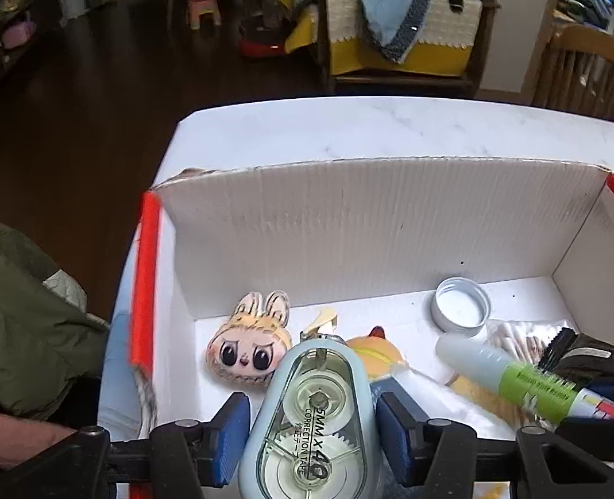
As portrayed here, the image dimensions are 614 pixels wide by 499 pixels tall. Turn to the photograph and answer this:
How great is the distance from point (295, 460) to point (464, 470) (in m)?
0.065

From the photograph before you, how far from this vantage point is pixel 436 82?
187.4cm

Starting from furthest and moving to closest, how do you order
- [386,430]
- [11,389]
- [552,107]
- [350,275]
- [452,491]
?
[552,107], [11,389], [350,275], [386,430], [452,491]

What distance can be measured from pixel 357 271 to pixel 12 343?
376 mm

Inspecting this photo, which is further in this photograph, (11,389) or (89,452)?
(11,389)

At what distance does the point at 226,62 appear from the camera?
2.243 m

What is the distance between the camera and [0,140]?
5.964 ft

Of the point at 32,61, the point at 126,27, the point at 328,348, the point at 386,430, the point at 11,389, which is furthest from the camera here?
the point at 126,27

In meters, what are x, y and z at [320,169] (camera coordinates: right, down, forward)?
(0.007, -0.039, 0.206)

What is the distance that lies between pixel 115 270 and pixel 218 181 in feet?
3.820

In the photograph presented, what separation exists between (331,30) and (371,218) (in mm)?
1666

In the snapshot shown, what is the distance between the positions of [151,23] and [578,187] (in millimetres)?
3466

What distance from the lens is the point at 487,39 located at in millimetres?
1744

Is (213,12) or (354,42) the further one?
(213,12)

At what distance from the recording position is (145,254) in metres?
0.167

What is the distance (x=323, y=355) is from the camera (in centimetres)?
15.5

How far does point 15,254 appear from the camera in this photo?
0.440 meters

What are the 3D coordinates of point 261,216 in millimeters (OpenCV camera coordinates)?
(-23, -17, 220)

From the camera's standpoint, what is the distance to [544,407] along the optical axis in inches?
5.70

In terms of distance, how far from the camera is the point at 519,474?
0.240 feet

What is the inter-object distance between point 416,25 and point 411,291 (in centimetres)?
163.3

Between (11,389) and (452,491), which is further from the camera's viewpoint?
(11,389)

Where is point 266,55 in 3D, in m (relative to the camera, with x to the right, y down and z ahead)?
(-0.220, -1.057, 2.172)
